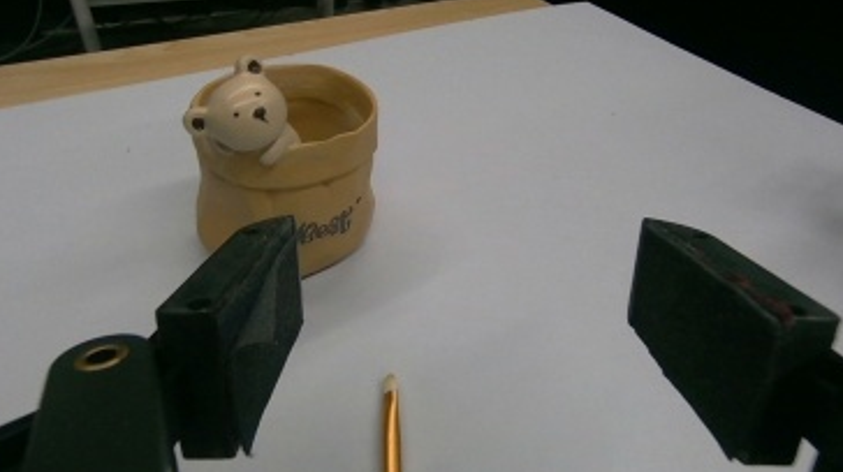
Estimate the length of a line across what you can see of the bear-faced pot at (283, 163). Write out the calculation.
Physical size: about 7.1 cm
Edge pixels: (200, 163), (371, 172)
Size in the image = sqrt((371 - 200)^2 + (172 - 163)^2) = 171 px
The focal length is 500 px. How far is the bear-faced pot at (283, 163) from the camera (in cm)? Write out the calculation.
Depth = focal length * physical size / size in the image = 500 * 7.1 / 171 = 20.8 cm
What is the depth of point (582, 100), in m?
0.418
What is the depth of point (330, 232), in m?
0.229
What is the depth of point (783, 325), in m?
0.065
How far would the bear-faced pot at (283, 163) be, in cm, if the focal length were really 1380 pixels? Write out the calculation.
Depth = focal length * physical size / size in the image = 1380 * 7.1 / 171 = 57.3 cm
